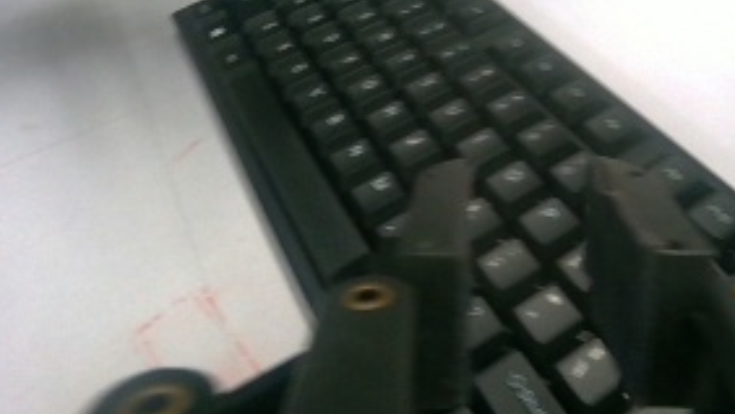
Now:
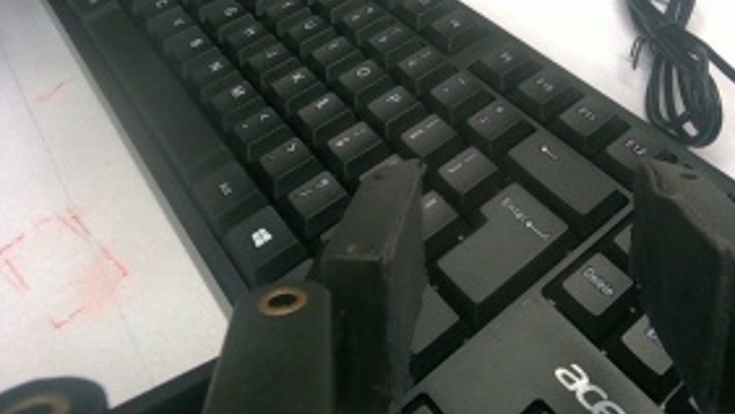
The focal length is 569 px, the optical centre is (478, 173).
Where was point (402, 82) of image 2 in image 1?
[554, 189]
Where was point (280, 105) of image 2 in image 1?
hidden
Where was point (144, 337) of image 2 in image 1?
out of view
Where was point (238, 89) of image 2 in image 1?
[380, 182]
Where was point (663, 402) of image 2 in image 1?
out of view
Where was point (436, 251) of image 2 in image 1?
out of view
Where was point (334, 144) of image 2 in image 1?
[486, 264]
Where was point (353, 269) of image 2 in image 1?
on the gripper
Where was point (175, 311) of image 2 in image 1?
out of view
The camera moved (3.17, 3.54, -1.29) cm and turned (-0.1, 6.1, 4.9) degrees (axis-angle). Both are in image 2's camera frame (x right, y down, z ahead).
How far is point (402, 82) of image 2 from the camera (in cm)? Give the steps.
In image 1: (554, 189)
Lens distortion: small
Without the rotation = (554, 189) rotated by (0.1, -6.1, -4.9) degrees = (494, 184)
Shift in y = 184 - 82 = 102 px
Pixels from centre = 184 - 173 = 11 px
Depth = (focal length * move down - pixels from centre * move ahead) / shift = (569 * 3.54 - 11 * (-1.29)) / 102 = (2014.26 - (-14.19)) / 102 = 2028.45 / 102 = 19.9 cm
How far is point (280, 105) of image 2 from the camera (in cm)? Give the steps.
In image 1: hidden, so can't triangulate
Depth ~ 19.4 cm
